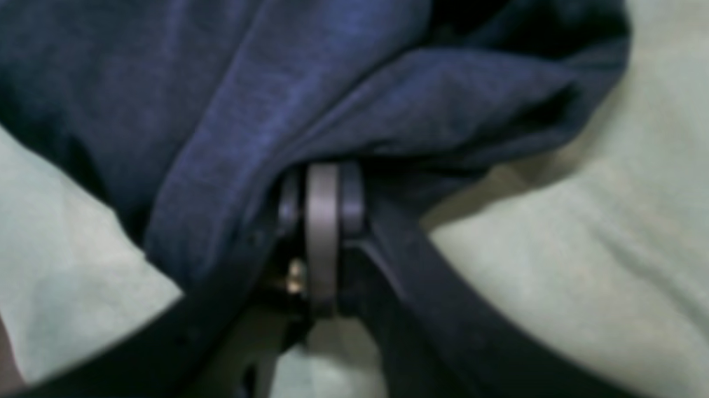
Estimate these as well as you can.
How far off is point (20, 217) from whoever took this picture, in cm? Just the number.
17.8
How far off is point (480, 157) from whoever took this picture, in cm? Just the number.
12.4
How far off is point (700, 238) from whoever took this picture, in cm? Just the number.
12.5
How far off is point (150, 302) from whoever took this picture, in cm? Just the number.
15.4
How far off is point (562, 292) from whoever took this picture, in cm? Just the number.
13.1
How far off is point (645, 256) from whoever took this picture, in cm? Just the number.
12.8
